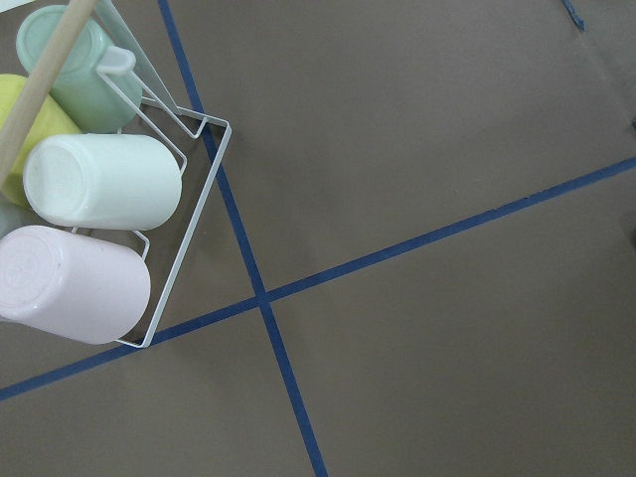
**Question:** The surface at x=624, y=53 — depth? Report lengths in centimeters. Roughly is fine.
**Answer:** 47 centimetres

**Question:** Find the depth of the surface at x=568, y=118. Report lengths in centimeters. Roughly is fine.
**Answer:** 45 centimetres

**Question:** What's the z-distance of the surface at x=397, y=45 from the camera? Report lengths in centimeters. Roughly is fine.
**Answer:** 48 centimetres

